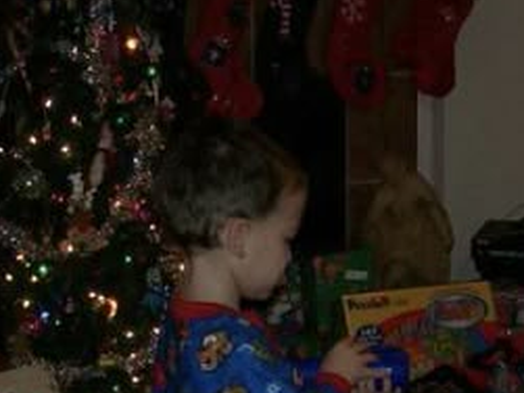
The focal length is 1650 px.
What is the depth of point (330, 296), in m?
5.086
